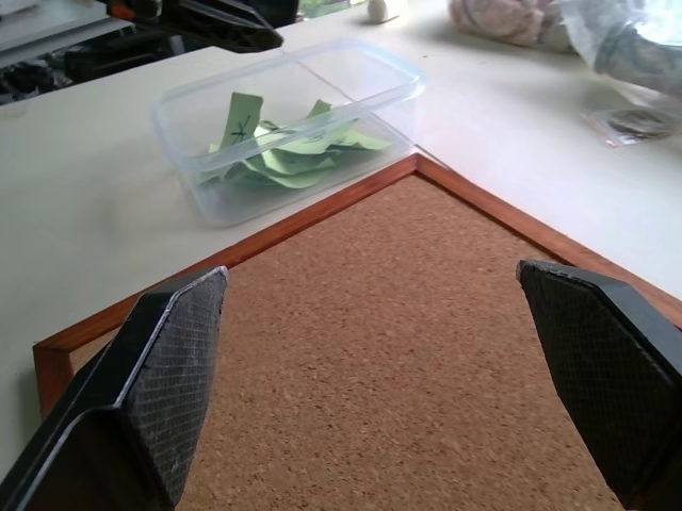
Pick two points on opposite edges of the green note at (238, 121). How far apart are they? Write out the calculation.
Actual size ≈ 2.4 cm
Edges: (228, 119), (257, 125)
Size in pixels = sqrt((257 - 228)^2 + (125 - 119)^2) = 30 px
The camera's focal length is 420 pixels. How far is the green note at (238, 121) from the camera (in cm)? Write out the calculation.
Depth = focal length * actual size / size in pixels = 420 * 2.4 / 30 = 33.6 cm
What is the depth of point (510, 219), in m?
0.27
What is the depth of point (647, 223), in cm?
25.4
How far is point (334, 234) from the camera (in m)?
0.29
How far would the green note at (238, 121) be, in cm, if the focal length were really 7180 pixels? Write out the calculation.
Depth = focal length * actual size / size in pixels = 7180 * 2.4 / 30 = 574.4 cm
